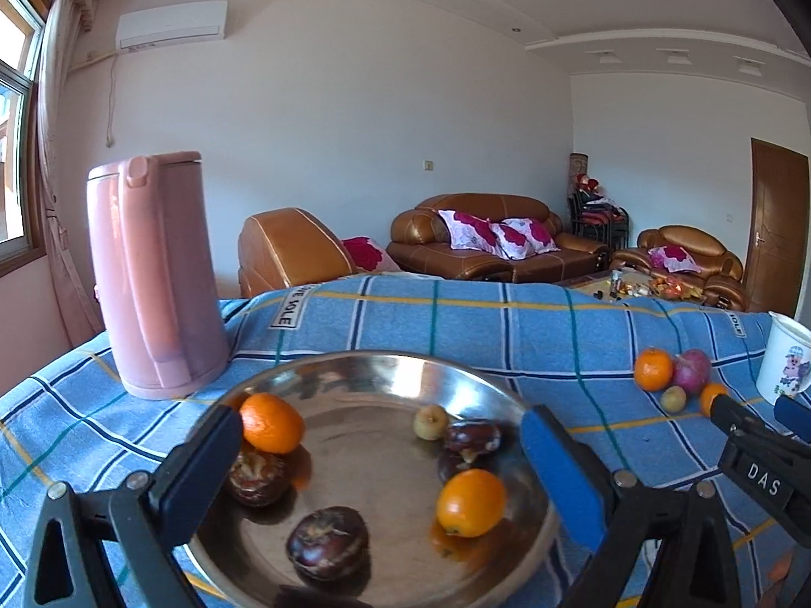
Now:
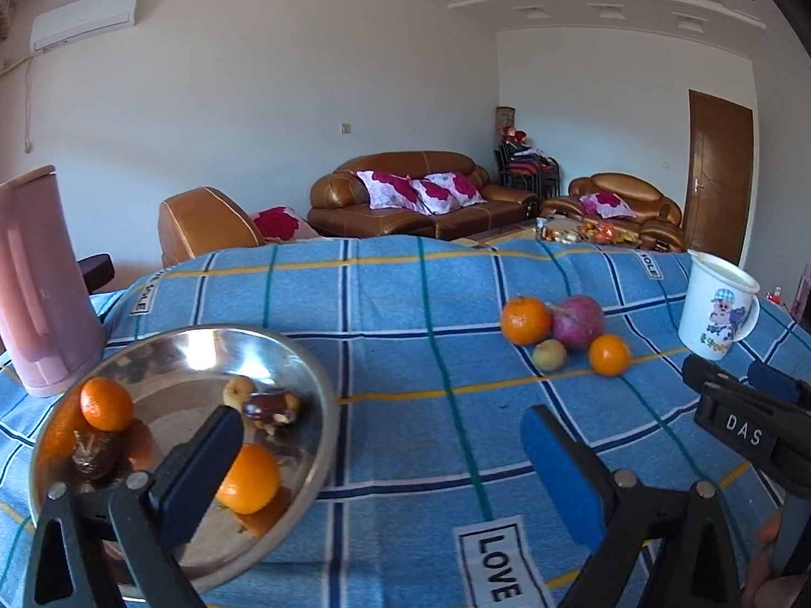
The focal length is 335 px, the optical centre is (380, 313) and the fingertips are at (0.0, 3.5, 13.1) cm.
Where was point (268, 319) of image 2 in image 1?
[434, 351]
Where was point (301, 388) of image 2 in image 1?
[502, 422]
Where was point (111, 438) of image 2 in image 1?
[282, 462]
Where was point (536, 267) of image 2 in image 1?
[656, 323]
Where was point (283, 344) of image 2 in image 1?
[481, 379]
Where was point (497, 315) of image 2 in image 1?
[629, 363]
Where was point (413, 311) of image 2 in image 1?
[565, 355]
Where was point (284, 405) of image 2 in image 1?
[492, 435]
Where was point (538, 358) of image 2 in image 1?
[666, 401]
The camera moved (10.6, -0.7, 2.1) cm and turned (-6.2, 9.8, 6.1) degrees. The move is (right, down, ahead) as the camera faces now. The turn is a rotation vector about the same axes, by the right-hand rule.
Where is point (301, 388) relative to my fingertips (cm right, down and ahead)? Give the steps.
In image 1: (502, 422)
Lens distortion: too large to triangulate
Depth ≈ 21.8 cm
Right of the camera ≈ -5.4 cm
Down from the camera ≈ 5.1 cm
From the fingertips = (right, down, depth) - fingertips = (-5.4, 5.1, 21.8) - (0.0, 3.5, 13.1) = (-5.4, 1.6, 8.7) cm
Would closing now pinch that exact spot? no
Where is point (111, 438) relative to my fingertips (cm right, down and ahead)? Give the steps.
In image 1: (282, 462)
Lens distortion: too large to triangulate
Depth ≈ 16.8 cm
Right of the camera ≈ -19.2 cm
Down from the camera ≈ 8.9 cm
From the fingertips = (right, down, depth) - fingertips = (-19.2, 8.9, 16.8) - (0.0, 3.5, 13.1) = (-19.2, 5.4, 3.7) cm
Would closing now pinch that exact spot? no
